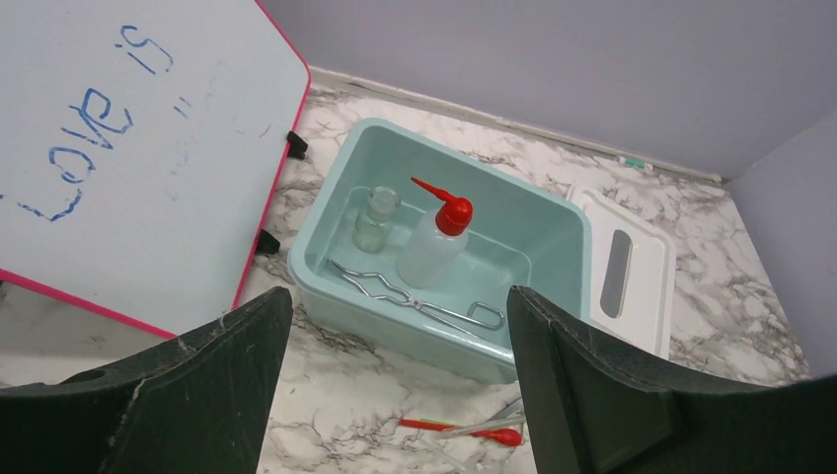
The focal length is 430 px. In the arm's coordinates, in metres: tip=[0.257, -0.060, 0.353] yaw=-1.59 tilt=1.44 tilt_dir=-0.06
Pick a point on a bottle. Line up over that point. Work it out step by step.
Bottle: pixel (437, 242)
Spot straight below the gripper: (305, 435)
Offset right in the picture ~ 0.105 m
Offset up in the picture ~ 0.182 m
Picture right, in the arm's axes = (cos(yaw), sin(yaw)) = (cos(-1.59), sin(-1.59)) = (-0.019, -1.000)
Picture up, in the arm's axes = (-sin(yaw), cos(yaw)) = (1.000, -0.019)
Move = offset right * picture right + offset up * picture up = 0.105 * (-0.019, -1.000) + 0.182 * (1.000, -0.019) = (0.180, -0.108) m
Goal = tip + move = (0.257, -0.060) + (0.180, -0.108) = (0.437, -0.168) m
Distance to move = sqrt(0.180**2 + (-0.108)**2) = 0.210 m
Already lined up (within 0.02 m)? 0.210 >= 0.02, so no
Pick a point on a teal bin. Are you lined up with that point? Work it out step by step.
Teal bin: pixel (527, 249)
Spot straight below the gripper: (305, 435)
Offset right in the picture ~ 0.248 m
Offset up in the picture ~ 0.226 m
Picture right, in the arm's axes = (cos(yaw), sin(yaw)) = (cos(-1.59), sin(-1.59)) = (-0.019, -1.000)
Picture up, in the arm's axes = (-sin(yaw), cos(yaw)) = (1.000, -0.019)
Move = offset right * picture right + offset up * picture up = 0.248 * (-0.019, -1.000) + 0.226 * (1.000, -0.019) = (0.221, -0.252) m
Goal = tip + move = (0.257, -0.060) + (0.221, -0.252) = (0.478, -0.312) m
Distance to move = sqrt(0.221**2 + (-0.252)**2) = 0.335 m
Lined up (within 0.02 m)? 0.335 >= 0.02, so no
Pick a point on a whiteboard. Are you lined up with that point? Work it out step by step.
Whiteboard: pixel (155, 93)
Spot straight below the gripper: (305, 435)
Offset right in the picture ~ -0.186 m
Offset up in the picture ~ 0.262 m
Picture right, in the arm's axes = (cos(yaw), sin(yaw)) = (cos(-1.59), sin(-1.59)) = (-0.019, -1.000)
Picture up, in the arm's axes = (-sin(yaw), cos(yaw)) = (1.000, -0.019)
Move = offset right * picture right + offset up * picture up = -0.186 * (-0.019, -1.000) + 0.262 * (1.000, -0.019) = (0.266, 0.181) m
Goal = tip + move = (0.257, -0.060) + (0.266, 0.181) = (0.523, 0.121) m
Distance to move = sqrt(0.266**2 + 0.181**2) = 0.322 m
Lined up (within 0.02 m)? 0.322 >= 0.02, so no
